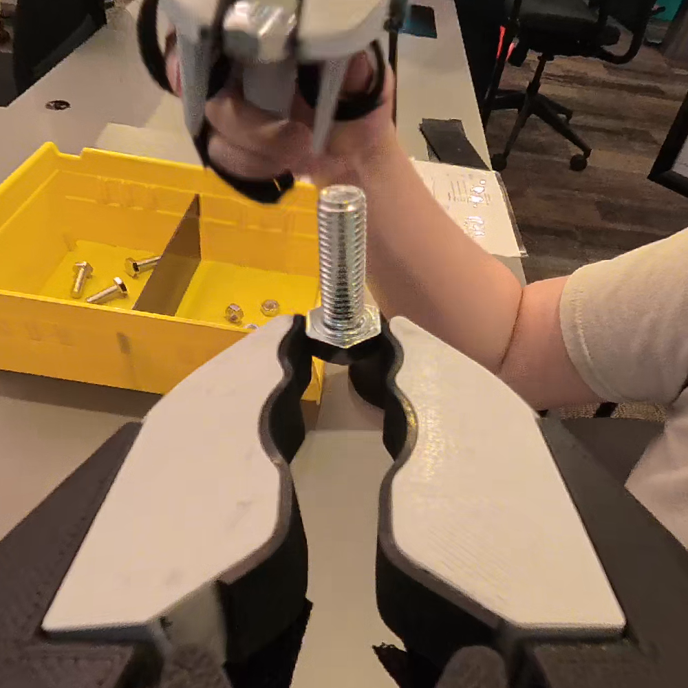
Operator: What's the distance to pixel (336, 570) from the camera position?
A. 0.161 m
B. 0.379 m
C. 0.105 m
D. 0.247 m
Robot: B
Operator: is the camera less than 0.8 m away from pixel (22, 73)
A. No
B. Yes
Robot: A
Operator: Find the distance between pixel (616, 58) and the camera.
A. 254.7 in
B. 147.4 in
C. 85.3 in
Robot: C
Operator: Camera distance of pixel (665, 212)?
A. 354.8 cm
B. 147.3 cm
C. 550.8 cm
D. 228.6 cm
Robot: D
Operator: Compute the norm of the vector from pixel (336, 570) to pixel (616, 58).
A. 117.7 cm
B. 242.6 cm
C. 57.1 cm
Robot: B
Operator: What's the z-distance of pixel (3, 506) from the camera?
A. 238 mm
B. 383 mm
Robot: B
